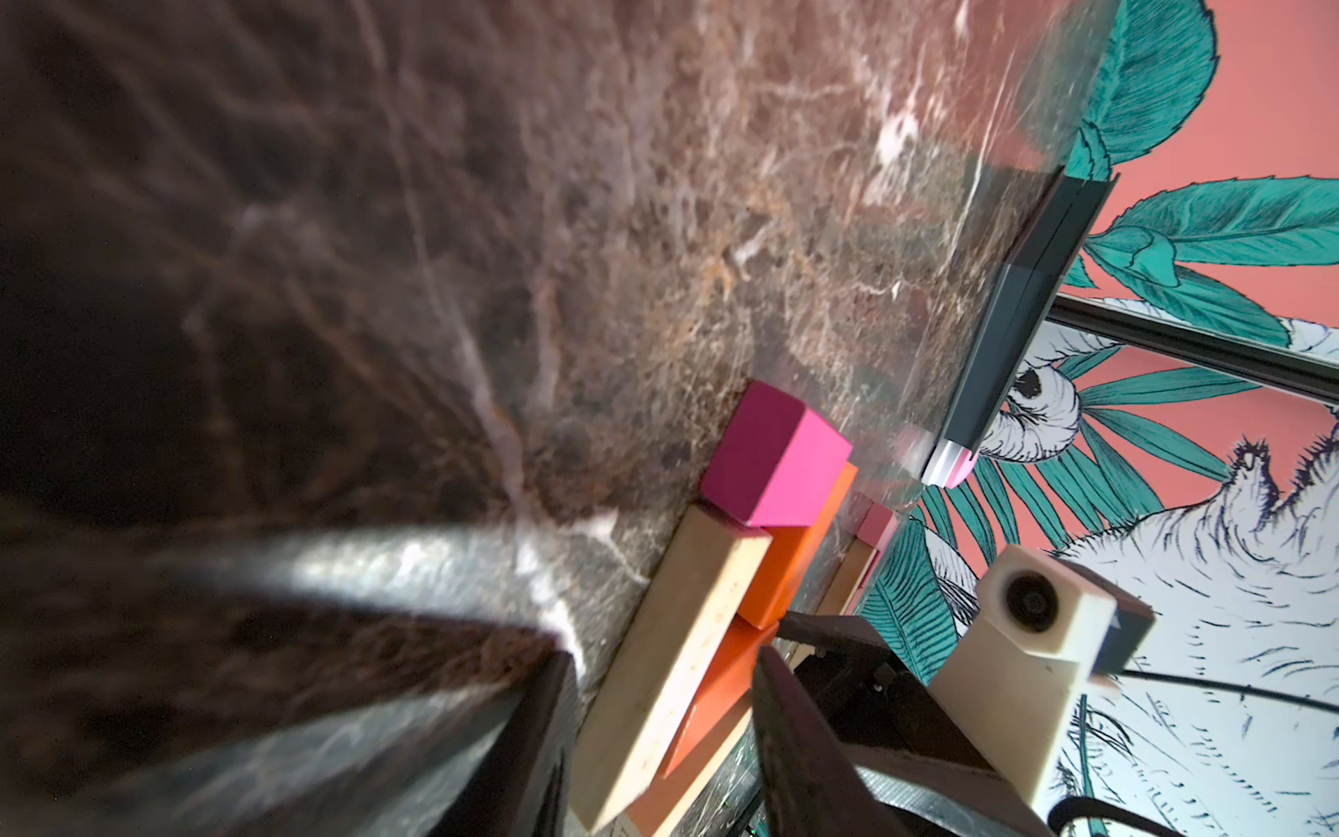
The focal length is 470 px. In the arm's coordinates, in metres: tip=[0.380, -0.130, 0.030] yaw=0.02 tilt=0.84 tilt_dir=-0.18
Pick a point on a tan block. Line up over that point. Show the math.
Tan block: at (674, 653)
Going straight down, the gripper lands at: (605, 621)
Error right in the picture ≈ 0.009 m
Error up in the picture ≈ -0.009 m
Picture right, in the arm's axes = (cos(yaw), sin(yaw)) = (cos(0.02), sin(0.02)) = (1.000, 0.020)
Picture up, in the arm's axes = (-sin(yaw), cos(yaw)) = (-0.020, 1.000)
Move = error right · picture right + error up · picture up = 0.009 · (1.000, 0.020) + (-0.009) · (-0.020, 1.000) = (0.009, -0.009) m
New position = tip + move = (0.380, -0.130) + (0.009, -0.009) = (0.389, -0.139) m
Length of the move = √(0.009² + (-0.009)²) = 0.013 m
Already lined up (within 0.02 m)? 0.013 < 0.02, so yes
